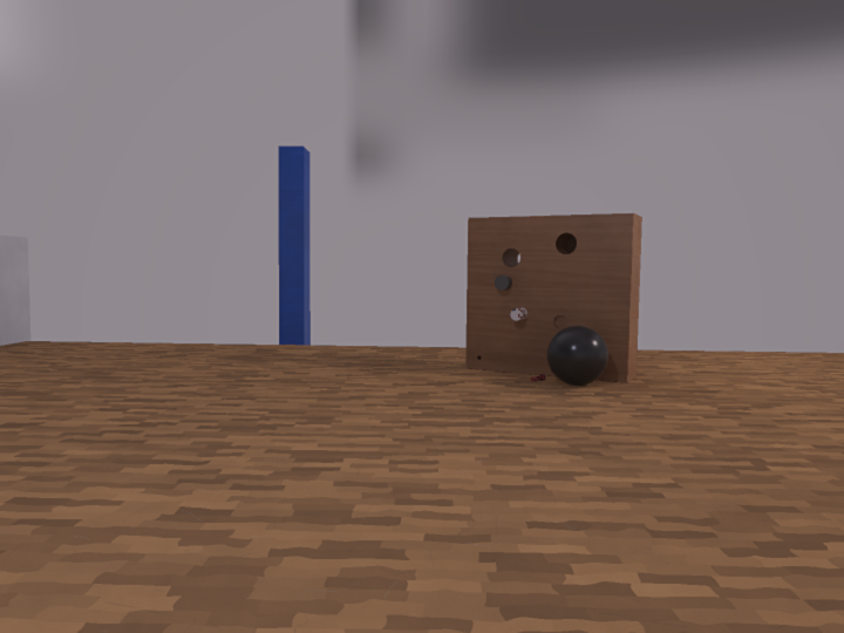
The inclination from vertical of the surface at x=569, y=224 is 0°.
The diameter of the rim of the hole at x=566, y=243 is 1.0 in.
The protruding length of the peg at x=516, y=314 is 0.8 in.
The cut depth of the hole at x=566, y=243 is 2.0 in.
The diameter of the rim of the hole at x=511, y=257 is 0.9 in.
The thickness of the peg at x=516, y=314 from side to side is 0.6 in.
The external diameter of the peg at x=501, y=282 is 0.7 in.
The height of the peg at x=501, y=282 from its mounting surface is 0.5 in.
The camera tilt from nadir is 86°.
